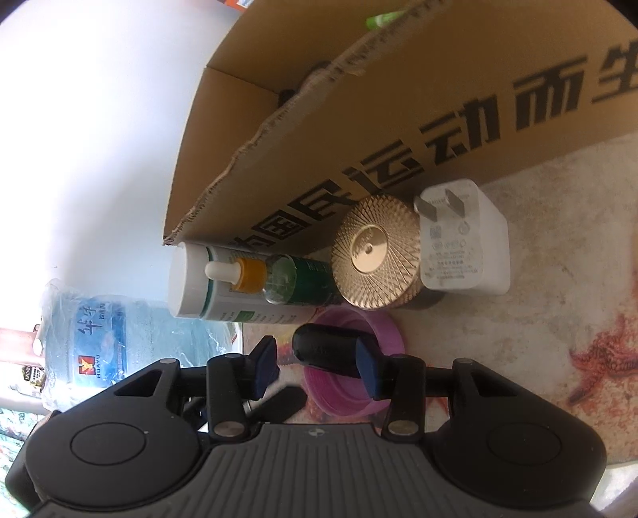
[request] quick check: the spot at (224, 327) or the spot at (504, 371) closer to cam?
[reply] spot at (504, 371)
[request] Point to an open cardboard box, then give the depth in cm.
[reply] (358, 120), 9cm
[request] Is the spot at (358, 478) nearer than 2.1cm to the camera or not?
[reply] no
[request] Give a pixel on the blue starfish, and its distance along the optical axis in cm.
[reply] not found
[request] Locate the green dropper bottle and estimate the distance from the camera (cm).
[reply] (271, 279), 17cm
[request] Find the gold-lidded jar. Give the pixel, then the depth in cm.
[reply] (374, 251), 14cm
